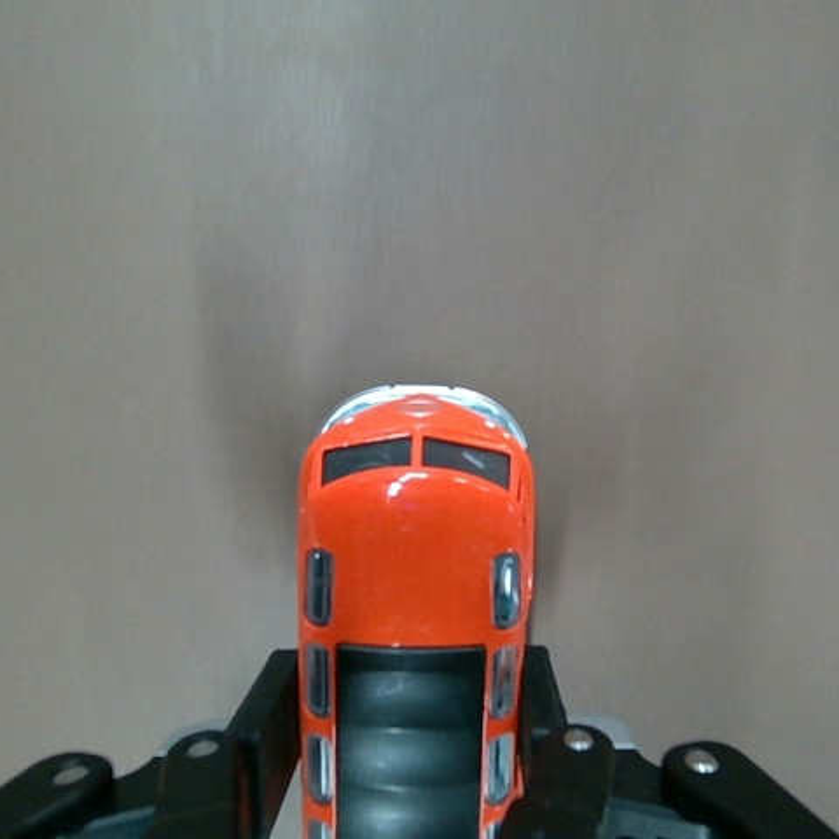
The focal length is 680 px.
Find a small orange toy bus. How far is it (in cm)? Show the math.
Pixel: (418, 471)
Edges: (301, 612), (528, 612)
Size in pixels = 528 − 301 = 227 px
Actual size ≈ 4.2 cm
Distance = focal length × actual size ÷ size in pixels = 680 × 4.2 ÷ 227 = 12.6 cm
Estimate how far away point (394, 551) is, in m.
0.119
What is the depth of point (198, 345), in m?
0.159
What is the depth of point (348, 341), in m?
0.161
